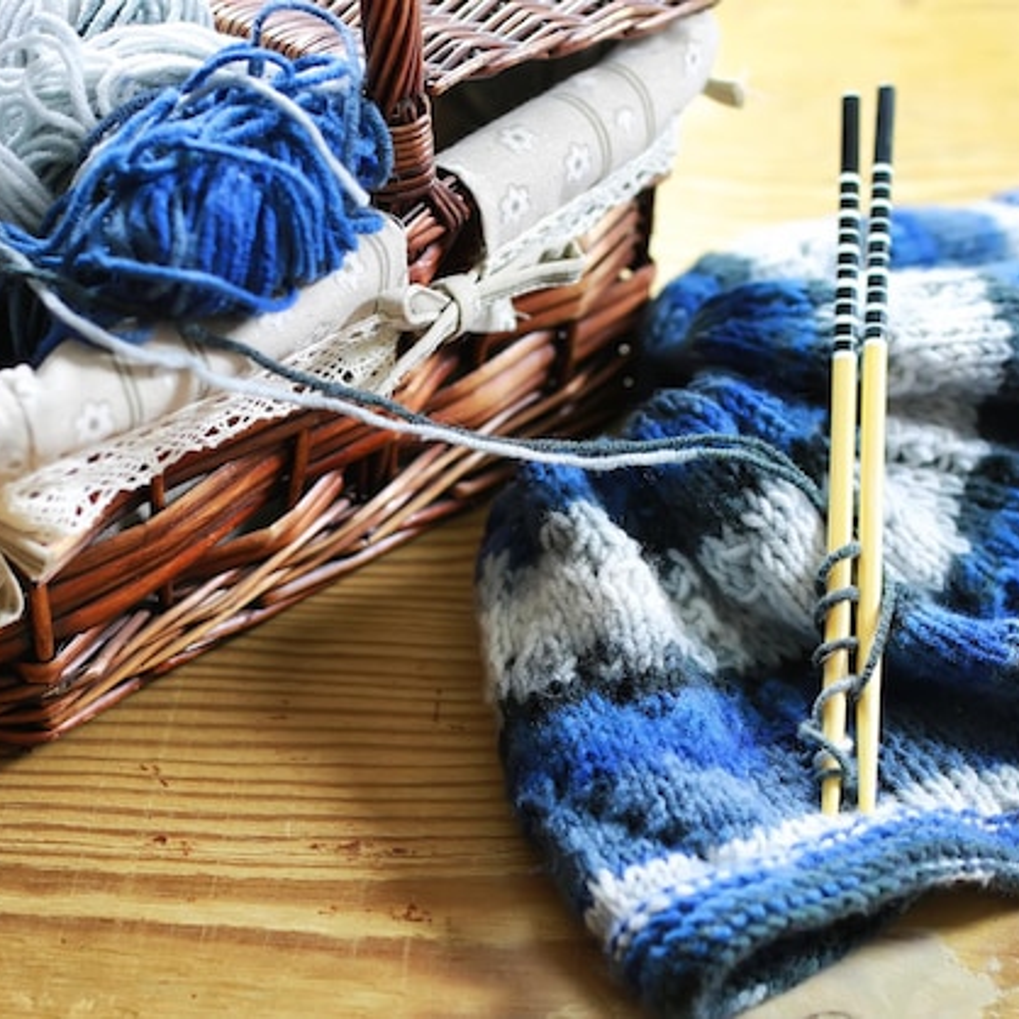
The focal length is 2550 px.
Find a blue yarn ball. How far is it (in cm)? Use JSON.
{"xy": [223, 191], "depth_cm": 69.8}
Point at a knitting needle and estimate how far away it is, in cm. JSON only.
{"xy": [871, 442], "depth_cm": 78.6}
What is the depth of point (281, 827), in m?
0.765
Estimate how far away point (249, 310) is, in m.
0.712
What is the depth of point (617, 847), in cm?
73.3
